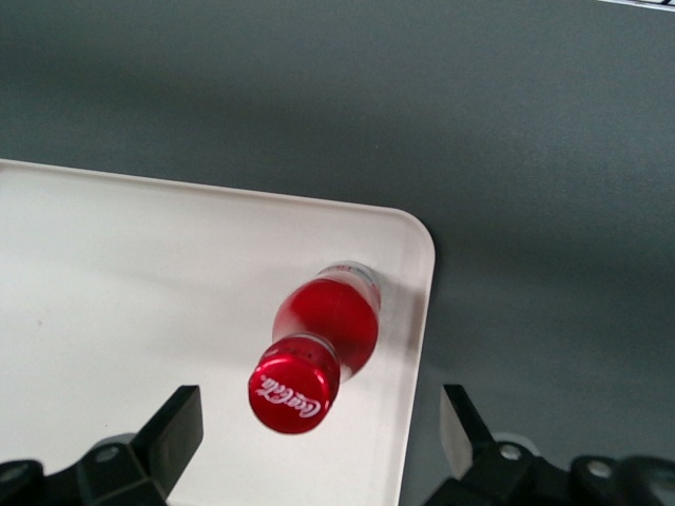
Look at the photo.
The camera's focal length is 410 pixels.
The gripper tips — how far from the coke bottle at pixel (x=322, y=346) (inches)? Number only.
0.7
